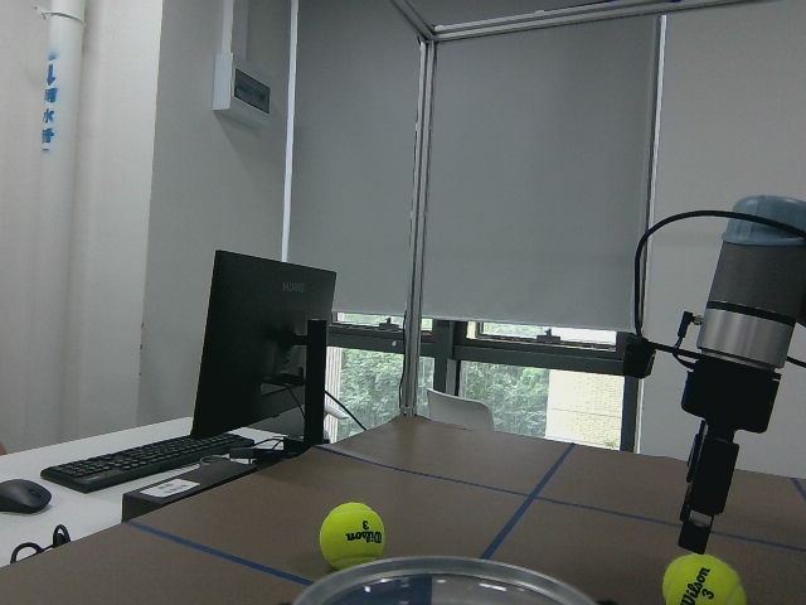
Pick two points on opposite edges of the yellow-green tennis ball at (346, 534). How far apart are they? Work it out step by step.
Physical span ~ 6.6 cm
Endpoints: (320, 542), (383, 525)
Span in the image = sqrt((383 - 320)**2 + (542 - 525)**2) = 65 px
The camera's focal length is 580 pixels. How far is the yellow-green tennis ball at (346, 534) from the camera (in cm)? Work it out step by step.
Depth = focal length * physical span / span in the image = 580 * 6.6 / 65 = 58.9 cm
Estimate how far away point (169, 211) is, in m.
2.257
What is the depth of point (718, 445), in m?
0.496
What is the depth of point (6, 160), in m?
2.333
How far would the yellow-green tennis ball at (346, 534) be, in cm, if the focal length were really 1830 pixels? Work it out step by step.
Depth = focal length * physical span / span in the image = 1830 * 6.6 / 65 = 185.8 cm
